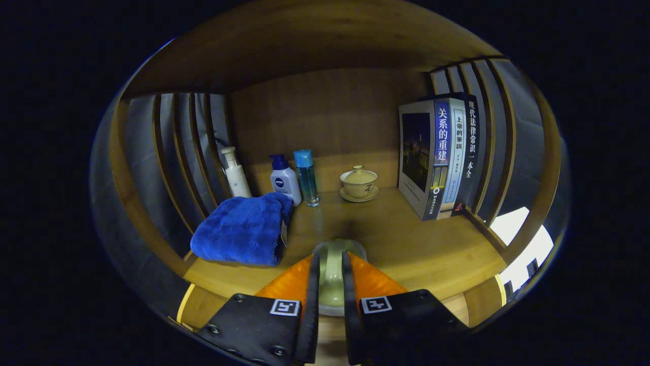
Which is the far one, the worktop at (431, 249) or point (435, 90)?
point (435, 90)
Less than 80 cm between the lens and the lidded teacup at (359, 183)? True or false?
True
Which object has the greater depth, the grey book at (443, 152) or the white pump bottle at (285, 184)?
white pump bottle
between point (385, 100) and point (450, 178) which is further from camera
point (385, 100)
So how far away from us is point (352, 174) in this picture, in cm? Round it. Leave out the unit.
37
For this image, determine the depth of point (396, 268). Report lengths in cm. Round it. Leave out the unit.
18
